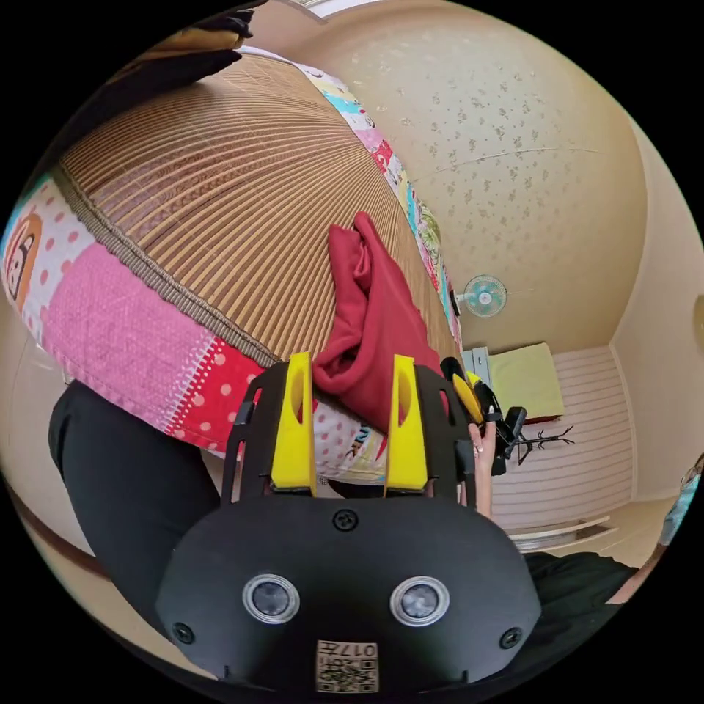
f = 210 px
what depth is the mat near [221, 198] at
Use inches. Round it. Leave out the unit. 6
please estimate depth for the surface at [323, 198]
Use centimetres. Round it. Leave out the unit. 31
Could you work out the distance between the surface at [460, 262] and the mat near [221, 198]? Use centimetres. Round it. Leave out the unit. 221
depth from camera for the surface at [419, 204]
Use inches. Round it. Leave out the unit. 54
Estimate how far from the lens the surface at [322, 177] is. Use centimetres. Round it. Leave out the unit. 32
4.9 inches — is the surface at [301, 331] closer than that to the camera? No.
